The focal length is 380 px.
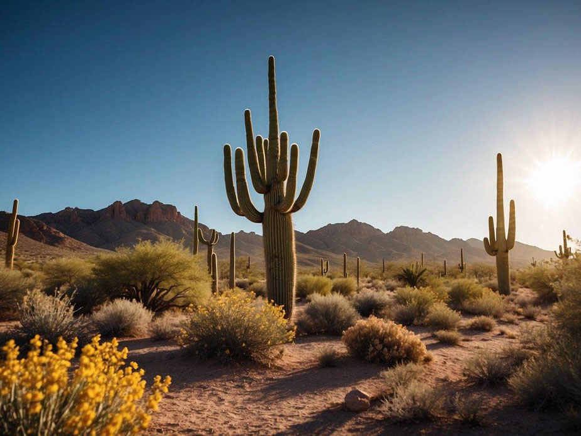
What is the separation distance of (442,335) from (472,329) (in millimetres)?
3306

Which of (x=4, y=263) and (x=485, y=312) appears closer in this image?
(x=485, y=312)

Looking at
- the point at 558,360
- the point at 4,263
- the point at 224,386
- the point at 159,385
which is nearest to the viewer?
the point at 159,385

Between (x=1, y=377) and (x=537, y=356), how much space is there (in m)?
7.39

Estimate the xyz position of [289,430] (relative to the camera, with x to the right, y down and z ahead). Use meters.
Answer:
(-0.02, 2.79, 5.01)

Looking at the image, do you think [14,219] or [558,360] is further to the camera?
[14,219]

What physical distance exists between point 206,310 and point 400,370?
4.31 metres

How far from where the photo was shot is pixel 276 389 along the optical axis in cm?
672

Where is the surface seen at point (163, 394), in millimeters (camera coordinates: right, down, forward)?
(-2080, 2894, 6277)

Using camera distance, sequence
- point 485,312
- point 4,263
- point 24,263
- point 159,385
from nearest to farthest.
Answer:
point 159,385
point 485,312
point 4,263
point 24,263

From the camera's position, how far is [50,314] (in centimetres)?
814

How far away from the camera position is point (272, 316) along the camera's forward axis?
846 centimetres

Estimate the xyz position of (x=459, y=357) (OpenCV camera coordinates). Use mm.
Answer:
(4025, 3327, 9041)

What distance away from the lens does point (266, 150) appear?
45.4ft

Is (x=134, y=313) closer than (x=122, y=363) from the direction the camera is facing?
No

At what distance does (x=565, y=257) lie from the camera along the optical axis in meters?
6.55

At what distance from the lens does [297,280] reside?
24449 millimetres

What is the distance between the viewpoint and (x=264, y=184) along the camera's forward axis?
11703mm

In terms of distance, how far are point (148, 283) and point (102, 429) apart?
466 inches

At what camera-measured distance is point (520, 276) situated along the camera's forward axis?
25.5 metres

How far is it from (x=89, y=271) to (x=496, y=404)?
1919cm

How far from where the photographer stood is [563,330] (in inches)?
236

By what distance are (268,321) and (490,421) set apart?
4.59 m
